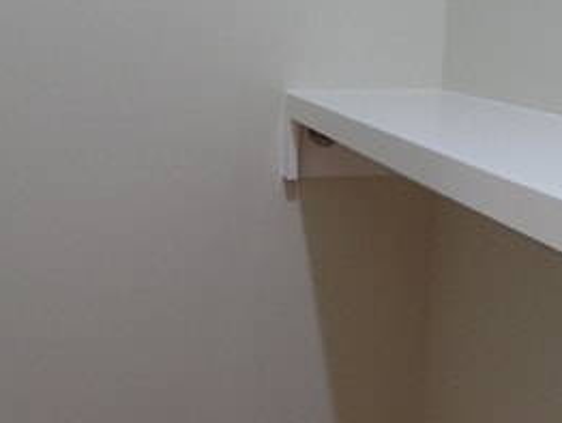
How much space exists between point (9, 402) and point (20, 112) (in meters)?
0.45

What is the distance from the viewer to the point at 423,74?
1414 mm

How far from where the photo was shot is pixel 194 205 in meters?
1.37

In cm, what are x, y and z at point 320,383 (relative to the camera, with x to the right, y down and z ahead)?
(6, 28, 149)

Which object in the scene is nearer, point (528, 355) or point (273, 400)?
point (528, 355)

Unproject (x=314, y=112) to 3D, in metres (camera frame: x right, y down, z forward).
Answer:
(0.04, -0.13, 1.19)

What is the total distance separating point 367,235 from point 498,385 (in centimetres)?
32

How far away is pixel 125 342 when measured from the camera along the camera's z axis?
139 centimetres

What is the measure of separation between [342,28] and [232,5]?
17 centimetres

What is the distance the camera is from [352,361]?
1.49 meters

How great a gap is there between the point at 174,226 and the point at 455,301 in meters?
0.45

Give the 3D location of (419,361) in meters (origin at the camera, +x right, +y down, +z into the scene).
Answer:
(0.23, 0.25, 1.52)

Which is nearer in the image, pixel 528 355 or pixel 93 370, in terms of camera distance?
pixel 528 355

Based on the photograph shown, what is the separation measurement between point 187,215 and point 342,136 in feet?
1.29

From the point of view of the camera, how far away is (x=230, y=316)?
143 cm

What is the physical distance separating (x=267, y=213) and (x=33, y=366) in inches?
17.1

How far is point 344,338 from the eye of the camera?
1.48m

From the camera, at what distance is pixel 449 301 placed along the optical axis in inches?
56.4

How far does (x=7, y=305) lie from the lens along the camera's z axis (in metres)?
1.34

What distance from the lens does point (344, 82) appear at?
1.39 m
